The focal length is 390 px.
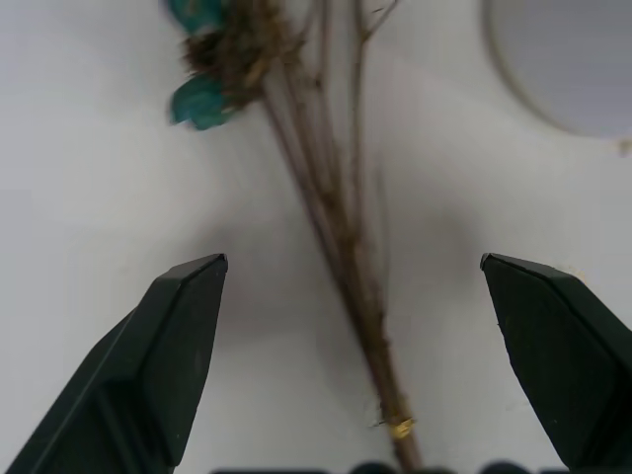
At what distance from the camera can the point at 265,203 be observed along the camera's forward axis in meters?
0.120

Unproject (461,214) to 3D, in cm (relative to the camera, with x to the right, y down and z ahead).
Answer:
(4.8, -0.8, 12.6)

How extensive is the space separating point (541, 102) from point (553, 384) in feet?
0.298

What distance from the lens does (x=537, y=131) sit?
132 millimetres

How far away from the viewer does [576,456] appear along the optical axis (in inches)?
2.68

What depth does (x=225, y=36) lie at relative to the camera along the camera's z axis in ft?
0.350

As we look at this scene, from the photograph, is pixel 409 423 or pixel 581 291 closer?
pixel 581 291

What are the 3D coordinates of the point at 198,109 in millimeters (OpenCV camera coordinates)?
(-33, -38, 112)

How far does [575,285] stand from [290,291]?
0.072 metres

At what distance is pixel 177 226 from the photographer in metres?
0.116

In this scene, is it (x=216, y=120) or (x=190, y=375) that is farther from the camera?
(x=216, y=120)

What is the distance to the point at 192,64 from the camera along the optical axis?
114 millimetres

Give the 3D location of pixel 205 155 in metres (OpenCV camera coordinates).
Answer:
(-0.033, -0.026, 0.118)

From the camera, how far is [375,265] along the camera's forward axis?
121mm

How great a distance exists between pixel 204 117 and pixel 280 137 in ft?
0.076

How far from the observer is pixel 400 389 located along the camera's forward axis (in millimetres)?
115

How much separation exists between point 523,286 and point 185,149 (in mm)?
98

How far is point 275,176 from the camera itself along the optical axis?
120 mm

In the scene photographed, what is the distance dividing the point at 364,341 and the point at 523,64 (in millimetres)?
100

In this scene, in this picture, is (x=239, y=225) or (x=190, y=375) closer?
(x=190, y=375)

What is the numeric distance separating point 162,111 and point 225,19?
3.2 centimetres
